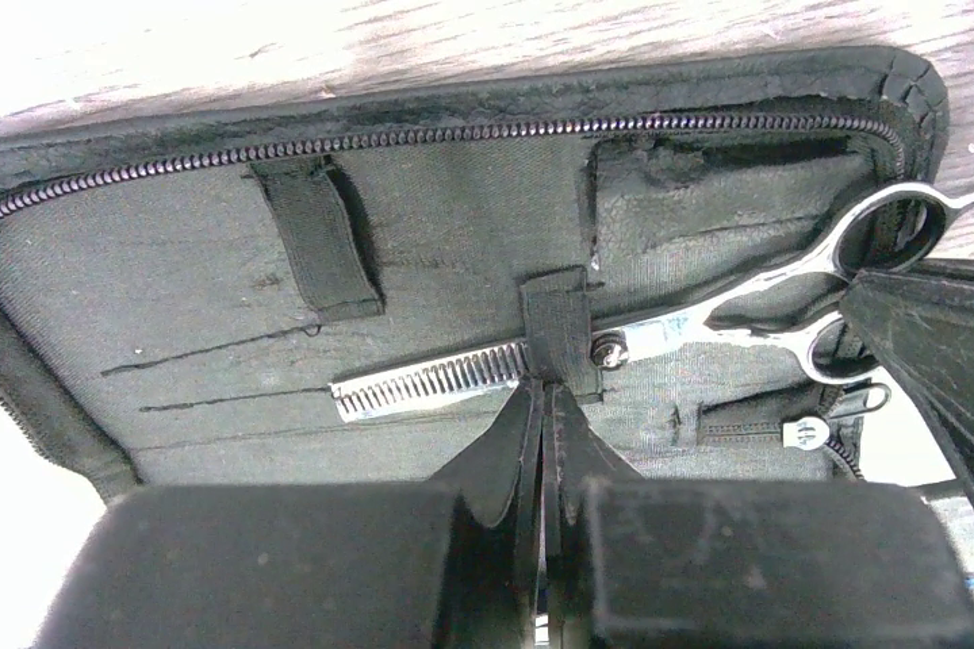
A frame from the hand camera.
**What's the left-right separation from the fingertips to the scissors @ 421,386? Roughly is fine.**
left 3cm

**How far is it from the fingertips to the strap @ 309,203? Roughly is fine.**
about 7cm

**Is the black pouch @ 237,256 on the gripper's right or left side?**
left

